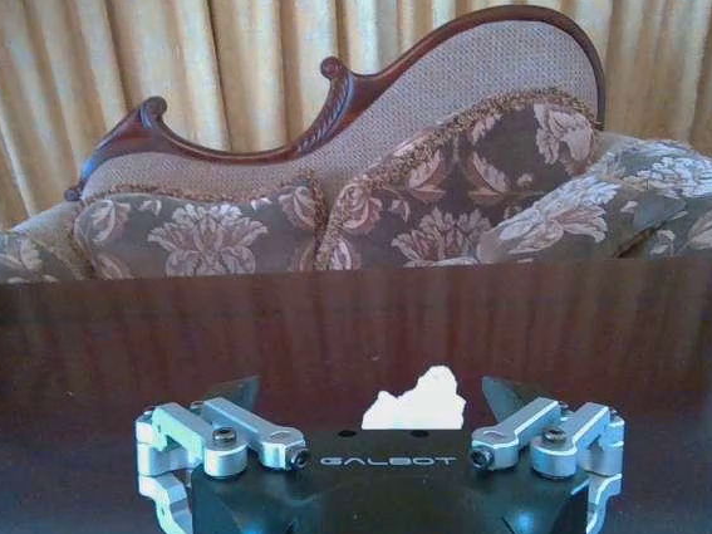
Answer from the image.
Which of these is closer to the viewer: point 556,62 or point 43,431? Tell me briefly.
Checking point 556,62 against point 43,431, the one with less depth is point 43,431.
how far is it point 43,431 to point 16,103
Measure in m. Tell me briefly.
distance from point 43,431 to point 16,103 is roughly 2.27 m
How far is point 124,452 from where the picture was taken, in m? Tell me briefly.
Point 124,452 sits 0.24 m from the camera.
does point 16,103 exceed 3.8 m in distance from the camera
no
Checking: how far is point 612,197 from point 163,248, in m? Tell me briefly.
Point 612,197 and point 163,248 sit about 1.10 m from each other.
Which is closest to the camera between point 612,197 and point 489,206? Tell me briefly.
Of point 612,197 and point 489,206, the lower depth value goes to point 612,197.
